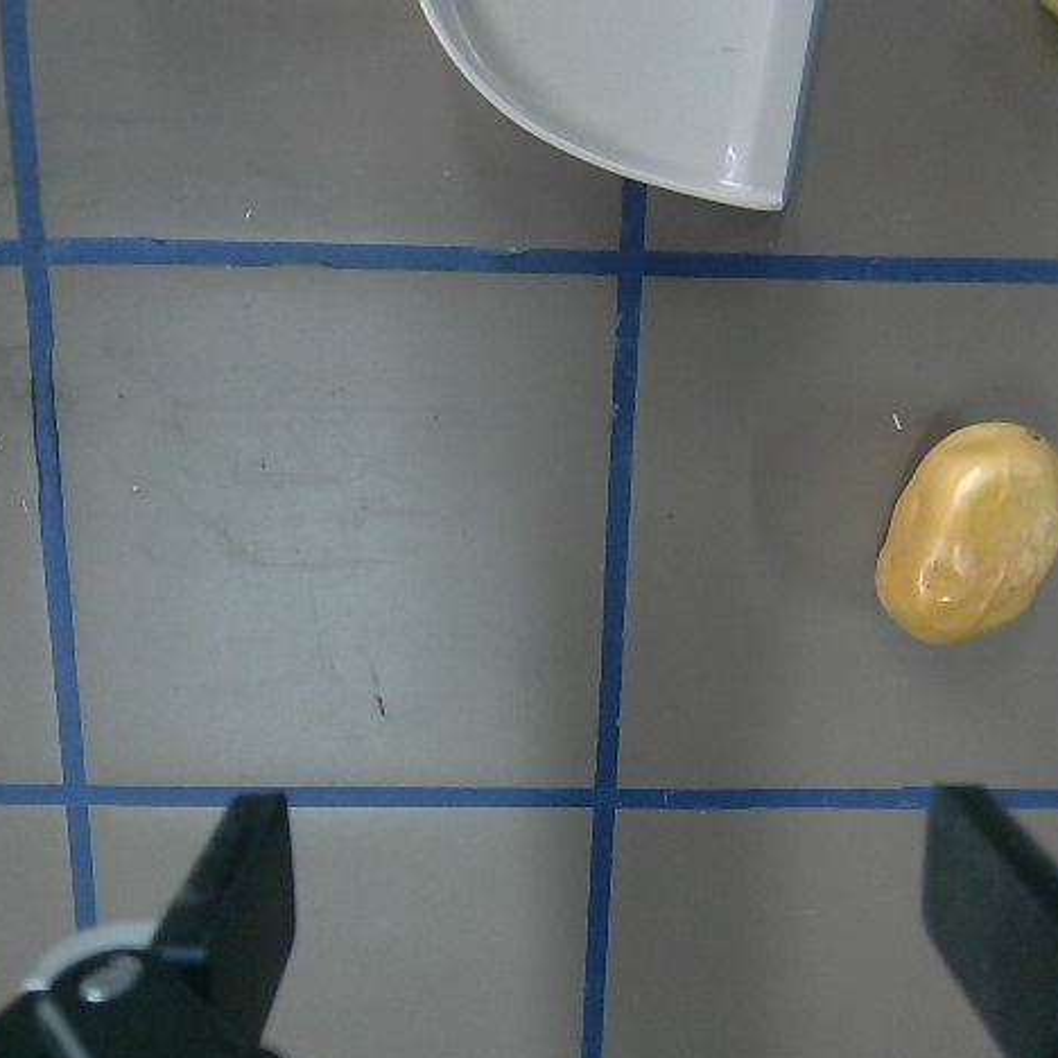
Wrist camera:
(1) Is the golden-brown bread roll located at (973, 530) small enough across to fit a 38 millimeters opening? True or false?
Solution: false
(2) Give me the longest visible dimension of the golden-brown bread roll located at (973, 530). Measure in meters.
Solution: 0.092 meters
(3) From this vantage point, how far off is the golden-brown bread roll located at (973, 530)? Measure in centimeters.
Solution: 40.8 centimeters
